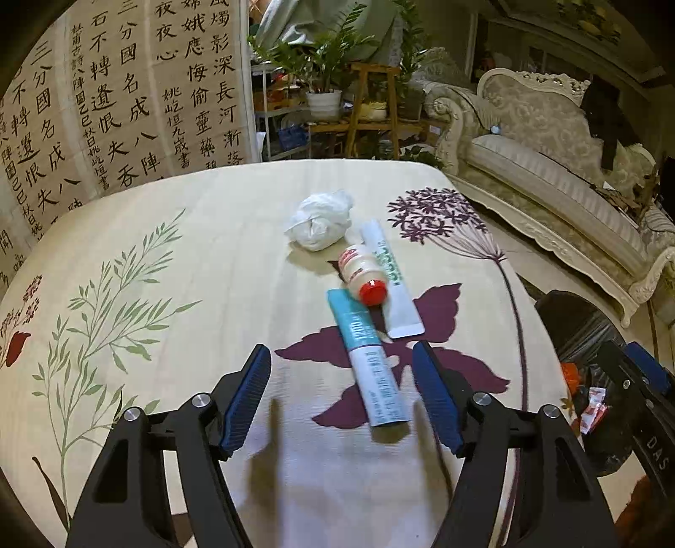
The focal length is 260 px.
Query: Is the crumpled white tissue less likely than the red cap at x=373, y=293 to fit entirely within the robot hand?
(A) yes (B) no
Result: A
Query: Looking from the bottom of the picture upward, is the teal-and-white tube at x=371, y=363 seen earlier than the white tube at x=392, y=278?
(A) yes (B) no
Result: A
Query: Scanned at equal distance, which of the crumpled white tissue or the red cap at x=373, y=293 would fill more pixels of a time-of-flight sensor's image?
(A) the crumpled white tissue (B) the red cap
Result: A
